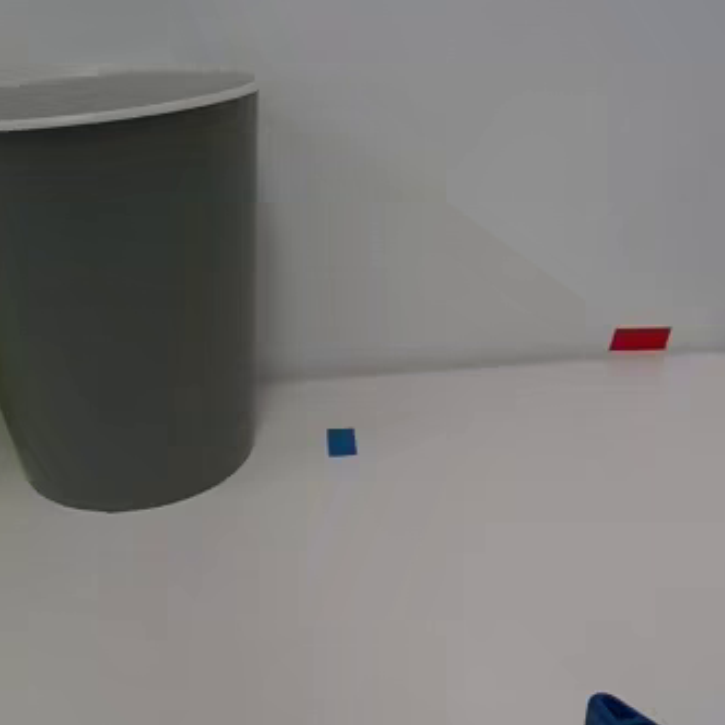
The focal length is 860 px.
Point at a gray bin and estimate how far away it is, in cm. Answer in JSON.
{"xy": [112, 310], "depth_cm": 45.1}
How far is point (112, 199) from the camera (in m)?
0.415
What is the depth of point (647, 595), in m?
0.431
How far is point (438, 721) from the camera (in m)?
0.370
